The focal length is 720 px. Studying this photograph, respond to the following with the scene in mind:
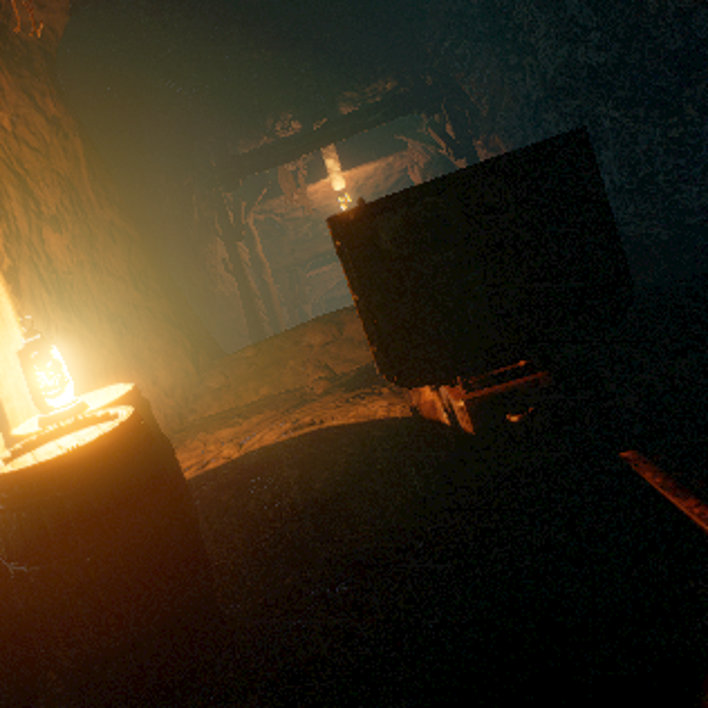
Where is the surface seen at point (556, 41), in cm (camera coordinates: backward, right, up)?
(-784, 206, 329)

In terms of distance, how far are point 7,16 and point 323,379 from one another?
14.0ft

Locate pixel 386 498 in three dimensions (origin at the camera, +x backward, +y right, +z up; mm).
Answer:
(-4000, 144, -773)

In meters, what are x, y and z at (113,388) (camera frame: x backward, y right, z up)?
(-3.39, -1.19, -0.17)

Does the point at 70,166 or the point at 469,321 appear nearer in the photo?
the point at 469,321

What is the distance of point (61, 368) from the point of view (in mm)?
3143

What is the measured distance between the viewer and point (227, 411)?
6876mm

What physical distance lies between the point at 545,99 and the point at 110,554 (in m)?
8.07

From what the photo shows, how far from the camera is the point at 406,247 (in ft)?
9.59

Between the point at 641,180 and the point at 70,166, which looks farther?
the point at 641,180

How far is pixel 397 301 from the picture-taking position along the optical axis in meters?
2.96

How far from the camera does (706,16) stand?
5.67 meters

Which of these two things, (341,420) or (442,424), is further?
(341,420)

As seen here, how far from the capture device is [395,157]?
51.8 ft

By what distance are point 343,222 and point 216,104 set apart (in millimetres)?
9353

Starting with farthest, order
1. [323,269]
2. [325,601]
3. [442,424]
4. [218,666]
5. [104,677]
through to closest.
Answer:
[323,269]
[442,424]
[325,601]
[218,666]
[104,677]

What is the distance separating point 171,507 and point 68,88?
7116 millimetres

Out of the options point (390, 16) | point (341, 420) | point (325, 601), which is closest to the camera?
point (325, 601)

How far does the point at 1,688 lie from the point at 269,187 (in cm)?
1266

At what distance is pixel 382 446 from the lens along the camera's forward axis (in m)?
4.50

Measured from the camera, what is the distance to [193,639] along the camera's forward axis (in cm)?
257

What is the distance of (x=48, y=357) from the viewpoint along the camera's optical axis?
10.2ft

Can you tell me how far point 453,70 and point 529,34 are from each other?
10.0ft
